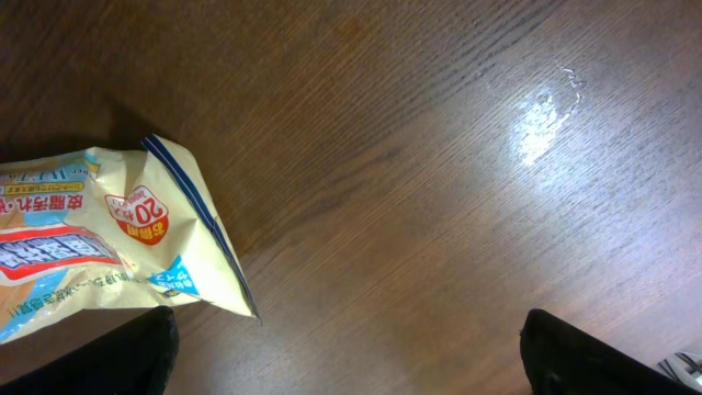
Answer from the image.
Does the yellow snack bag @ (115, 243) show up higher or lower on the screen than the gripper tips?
The yellow snack bag @ (115, 243) is higher in the shot.
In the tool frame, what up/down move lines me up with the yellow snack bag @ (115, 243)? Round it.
Shift 3cm down.
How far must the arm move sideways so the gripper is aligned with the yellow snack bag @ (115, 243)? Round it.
Approximately 13cm to the left.
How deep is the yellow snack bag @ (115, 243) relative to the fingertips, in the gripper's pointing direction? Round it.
About 9cm along the axis.
